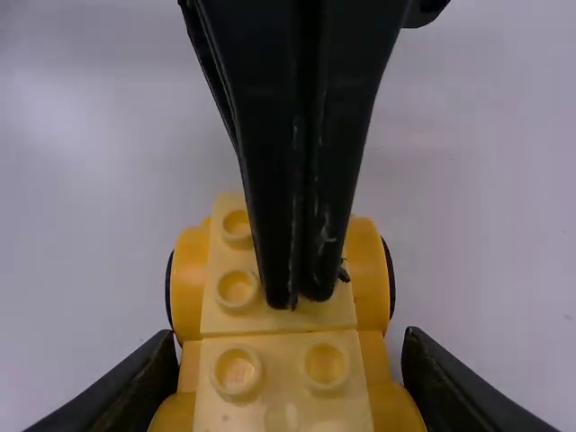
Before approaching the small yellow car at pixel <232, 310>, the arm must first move 12 mm left and 26 mm up.
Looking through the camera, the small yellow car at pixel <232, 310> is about 71 mm away.
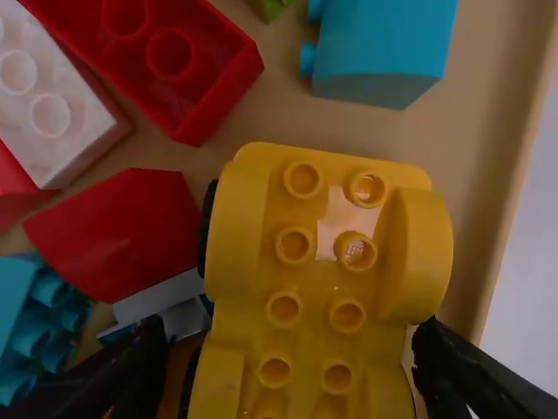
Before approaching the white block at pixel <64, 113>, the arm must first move 64 mm left and 56 mm up.
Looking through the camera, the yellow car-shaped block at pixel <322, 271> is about 75 mm away.
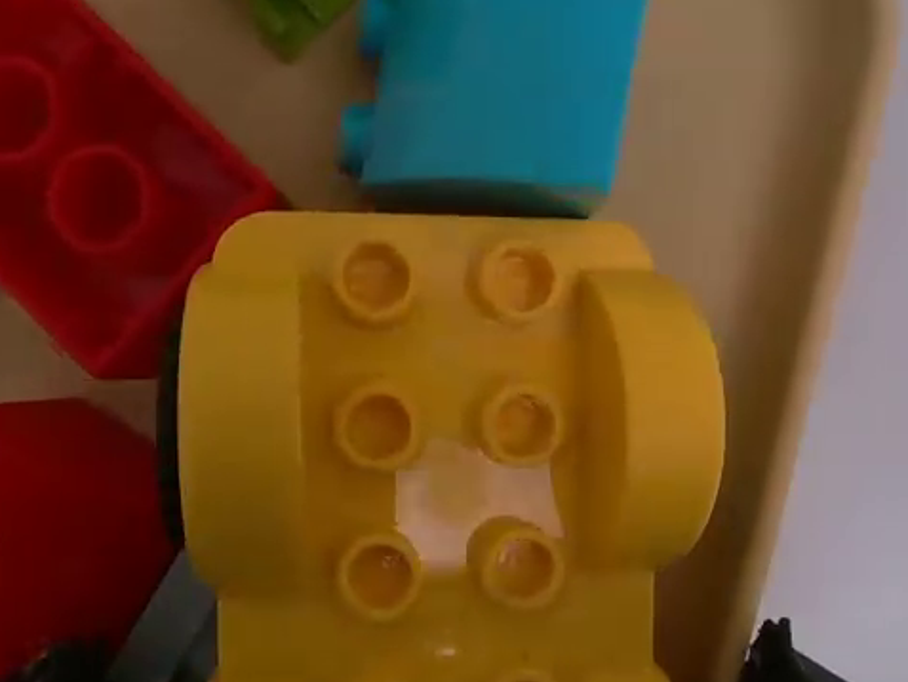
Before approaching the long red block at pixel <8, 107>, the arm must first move 50 mm left and 66 mm up.
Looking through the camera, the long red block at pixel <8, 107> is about 90 mm away.
